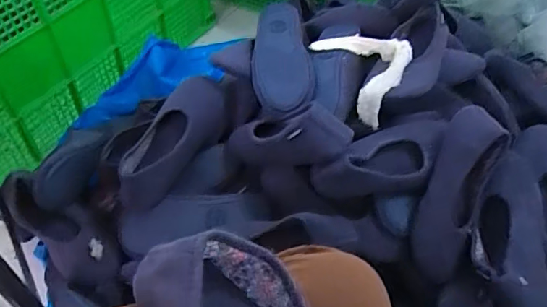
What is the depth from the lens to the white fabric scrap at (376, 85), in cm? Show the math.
Opposite edges: (309, 48), (412, 48)
Real size parallel to the image plane ≈ 17.2 cm
Apparent size = 412 - 309 = 103 px
Focal length ≈ 490 px
Depth = focal length × real size / apparent size = 490 × 17.2 / 103 = 81.8 cm
